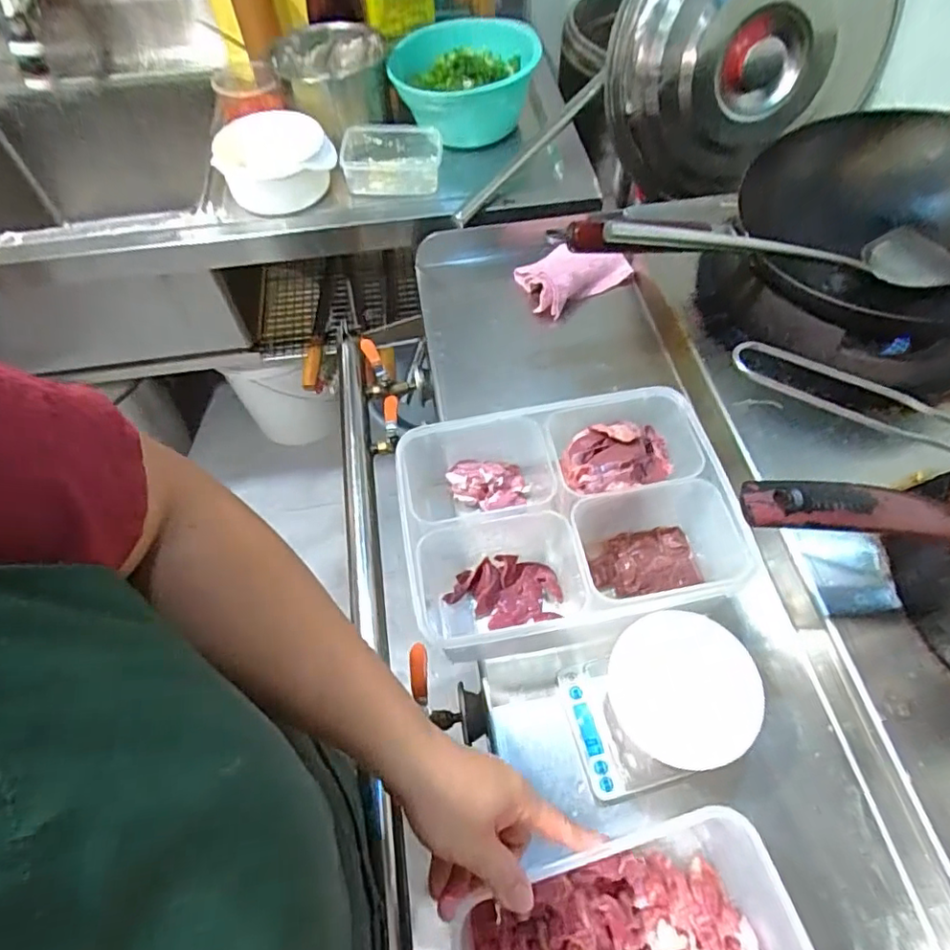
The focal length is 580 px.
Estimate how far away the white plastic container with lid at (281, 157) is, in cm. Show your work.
Edges: (210, 162), (337, 162)
Actual span: about 17.9 cm
Span in the image = 337 - 210 = 127 px
Distance from the camera = focal length * actual span / span in the image = 580 * 17.9 / 127 = 81.7 cm
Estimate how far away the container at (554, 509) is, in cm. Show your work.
Edges: (404, 552), (735, 493)
Actual span: about 32.3 cm
Span in the image = sqrt((735 - 404)^2 + (552 - 493)^2) = 336 px
Distance from the camera = focal length * actual span / span in the image = 580 * 32.3 / 336 = 55.8 cm
